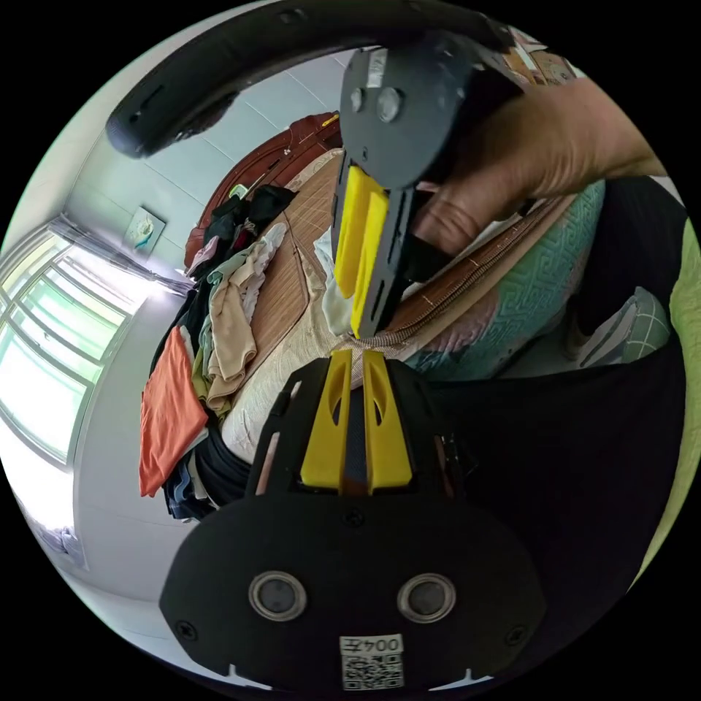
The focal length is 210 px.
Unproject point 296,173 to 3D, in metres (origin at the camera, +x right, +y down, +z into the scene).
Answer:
(-0.642, -2.129, 1.788)

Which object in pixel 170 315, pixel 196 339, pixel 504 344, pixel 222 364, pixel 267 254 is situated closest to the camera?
pixel 504 344

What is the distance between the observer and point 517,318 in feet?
0.95

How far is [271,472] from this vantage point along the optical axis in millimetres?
61

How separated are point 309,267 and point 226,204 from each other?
2.05 m

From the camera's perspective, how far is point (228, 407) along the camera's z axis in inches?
19.32

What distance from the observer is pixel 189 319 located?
66.1 cm

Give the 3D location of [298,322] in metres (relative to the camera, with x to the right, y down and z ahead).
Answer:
(-0.114, -0.074, 0.425)

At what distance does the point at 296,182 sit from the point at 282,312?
226.8 cm

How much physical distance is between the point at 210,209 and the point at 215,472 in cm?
297.1

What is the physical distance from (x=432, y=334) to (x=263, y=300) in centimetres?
66.5

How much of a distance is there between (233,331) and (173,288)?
273.2 cm

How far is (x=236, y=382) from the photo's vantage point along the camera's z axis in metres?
0.52

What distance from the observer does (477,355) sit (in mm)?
346

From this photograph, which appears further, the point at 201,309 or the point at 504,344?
the point at 201,309

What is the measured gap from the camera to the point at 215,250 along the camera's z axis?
136.6cm

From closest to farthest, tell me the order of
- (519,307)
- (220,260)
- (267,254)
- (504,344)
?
(519,307) → (504,344) → (267,254) → (220,260)

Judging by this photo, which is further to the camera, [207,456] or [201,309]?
[201,309]

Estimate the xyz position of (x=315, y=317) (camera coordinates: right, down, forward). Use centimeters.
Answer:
(-6.7, -7.3, 36.8)

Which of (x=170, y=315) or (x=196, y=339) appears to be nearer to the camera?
(x=196, y=339)

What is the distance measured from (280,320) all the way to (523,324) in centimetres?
57.1

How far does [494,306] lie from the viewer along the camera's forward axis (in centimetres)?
25.0

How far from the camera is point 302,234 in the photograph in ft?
2.54
